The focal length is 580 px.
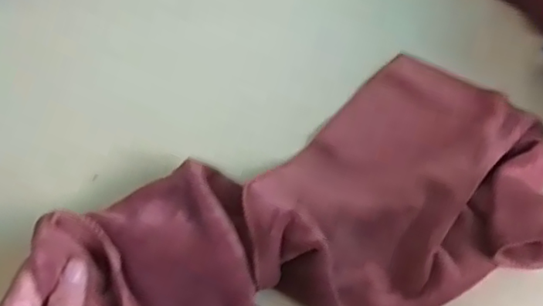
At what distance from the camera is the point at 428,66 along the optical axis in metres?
0.58

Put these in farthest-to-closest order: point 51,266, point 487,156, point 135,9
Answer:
point 135,9, point 487,156, point 51,266

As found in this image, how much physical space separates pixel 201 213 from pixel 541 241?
26.0cm

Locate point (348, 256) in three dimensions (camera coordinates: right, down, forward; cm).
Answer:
(5.9, 8.0, 44.1)

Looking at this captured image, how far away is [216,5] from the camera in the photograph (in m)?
0.69

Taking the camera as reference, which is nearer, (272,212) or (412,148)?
(272,212)

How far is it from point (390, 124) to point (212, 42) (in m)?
0.26

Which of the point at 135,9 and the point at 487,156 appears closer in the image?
the point at 487,156

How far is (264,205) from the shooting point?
0.43 metres

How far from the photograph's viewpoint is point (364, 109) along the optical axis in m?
0.54

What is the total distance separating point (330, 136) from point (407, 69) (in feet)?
0.38

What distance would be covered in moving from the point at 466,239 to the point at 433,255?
31 millimetres

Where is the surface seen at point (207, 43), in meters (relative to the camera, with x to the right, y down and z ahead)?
(-0.071, -0.123, 0.681)

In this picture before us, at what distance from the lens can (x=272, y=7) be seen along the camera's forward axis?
2.377 feet

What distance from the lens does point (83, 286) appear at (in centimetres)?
42.8

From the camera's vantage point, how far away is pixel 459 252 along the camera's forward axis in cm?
44.1

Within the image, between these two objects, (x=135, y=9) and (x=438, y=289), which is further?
(x=135, y=9)

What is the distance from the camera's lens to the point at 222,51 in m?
0.69

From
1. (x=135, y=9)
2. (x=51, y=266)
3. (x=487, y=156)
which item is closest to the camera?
(x=51, y=266)

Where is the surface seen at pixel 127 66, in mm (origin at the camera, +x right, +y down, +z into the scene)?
(-145, -88, 619)

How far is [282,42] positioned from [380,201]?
323mm

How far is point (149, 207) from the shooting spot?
464 millimetres

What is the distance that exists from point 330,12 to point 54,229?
462mm
